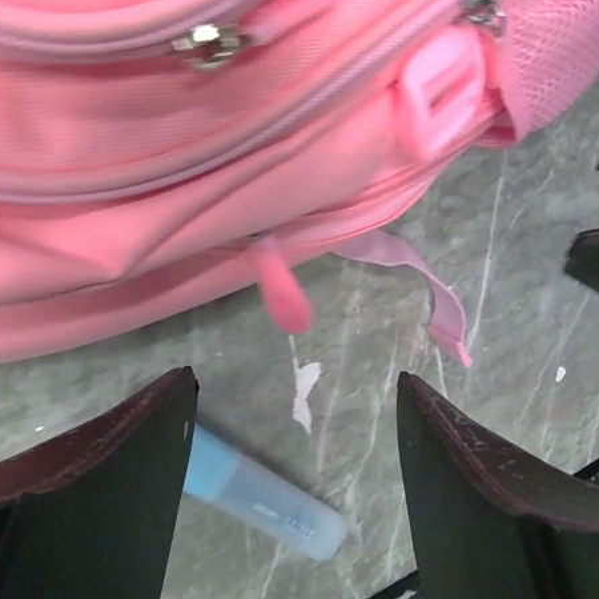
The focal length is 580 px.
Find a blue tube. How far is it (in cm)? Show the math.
Position in the image: (269, 497)
Opposite edges: (243, 523), (276, 473)
Apparent span = √((276 - 243)² + (523 - 473)²) = 60 px
Real span ≈ 2.4 cm
Depth = focal length · real span / apparent span = 580 · 2.4 / 60 = 23.2 cm
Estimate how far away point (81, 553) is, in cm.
7.7
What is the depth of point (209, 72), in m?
0.124
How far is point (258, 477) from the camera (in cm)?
23.6
